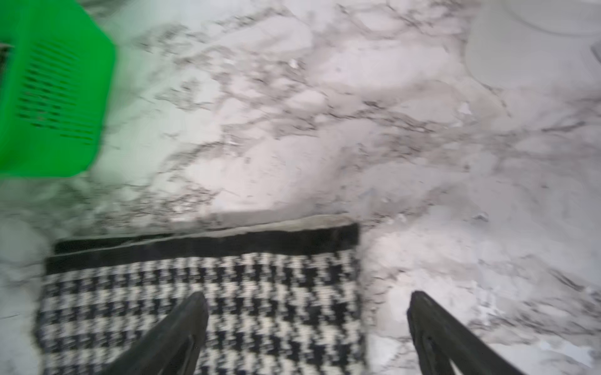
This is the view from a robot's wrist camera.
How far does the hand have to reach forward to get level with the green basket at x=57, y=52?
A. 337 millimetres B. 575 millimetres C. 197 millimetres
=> C
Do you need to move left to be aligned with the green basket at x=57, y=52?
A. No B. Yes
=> B
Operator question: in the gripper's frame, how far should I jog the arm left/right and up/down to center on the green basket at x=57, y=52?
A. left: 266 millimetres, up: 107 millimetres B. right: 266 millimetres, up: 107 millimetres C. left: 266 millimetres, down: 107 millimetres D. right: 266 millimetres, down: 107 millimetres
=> A
